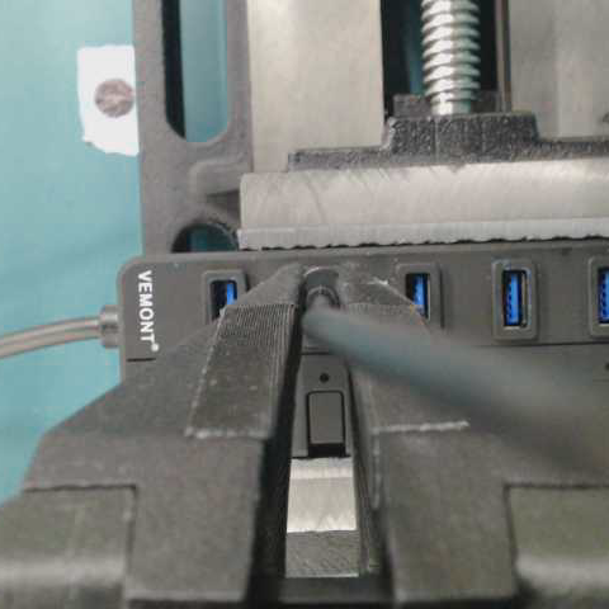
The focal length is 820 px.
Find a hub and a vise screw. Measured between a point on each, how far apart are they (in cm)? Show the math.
Hub: pixel (557, 368), depth ≈ 18.0 cm
Vise screw: pixel (452, 51), depth ≈ 18.8 cm
Gap in the image plane ≈ 7.5 cm
Depth gap = 18.8 - 18.0 = 0.8 cm
Straight-line distance = sqrt(gap in the image plane^2 + depth gap^2) = sqrt(7.5^2 + 0.8^2) = 7.5 cm
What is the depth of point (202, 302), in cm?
17.7
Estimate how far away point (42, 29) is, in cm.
22.9
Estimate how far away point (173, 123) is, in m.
0.22
